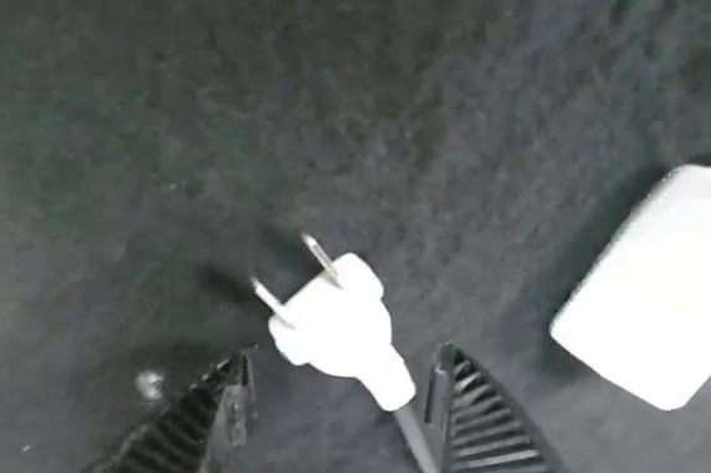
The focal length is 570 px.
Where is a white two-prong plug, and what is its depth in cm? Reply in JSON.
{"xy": [327, 320], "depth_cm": 12.0}
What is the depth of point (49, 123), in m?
0.095
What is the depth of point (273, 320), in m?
0.125
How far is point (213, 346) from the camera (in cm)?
12.5
